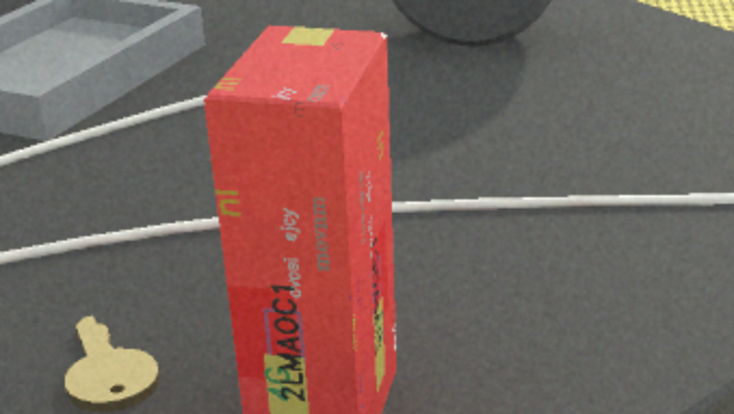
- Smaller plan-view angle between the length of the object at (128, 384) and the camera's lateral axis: 48 degrees
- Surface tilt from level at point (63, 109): 90 degrees
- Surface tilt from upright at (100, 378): 89 degrees
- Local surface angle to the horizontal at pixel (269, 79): 0 degrees
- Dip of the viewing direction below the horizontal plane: 28 degrees
